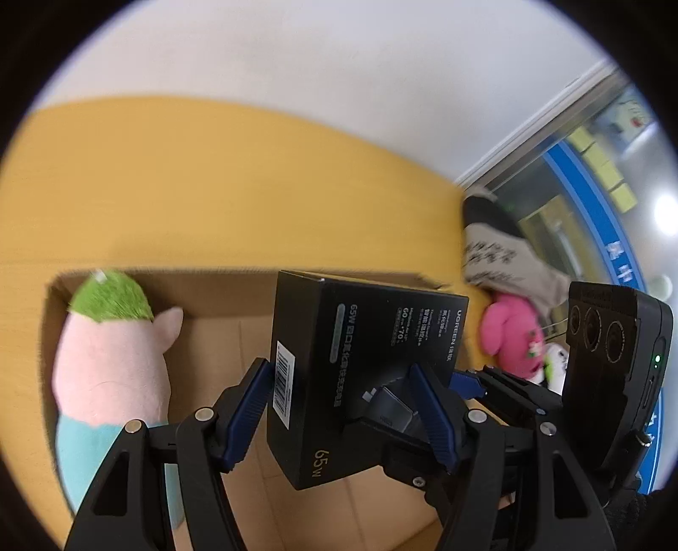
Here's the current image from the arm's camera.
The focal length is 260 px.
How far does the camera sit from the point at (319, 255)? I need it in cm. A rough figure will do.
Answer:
35cm
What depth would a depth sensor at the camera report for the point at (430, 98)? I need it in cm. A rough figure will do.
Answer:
47cm
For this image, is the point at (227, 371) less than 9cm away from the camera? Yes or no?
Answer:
no
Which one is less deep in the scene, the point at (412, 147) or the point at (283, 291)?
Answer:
the point at (283, 291)
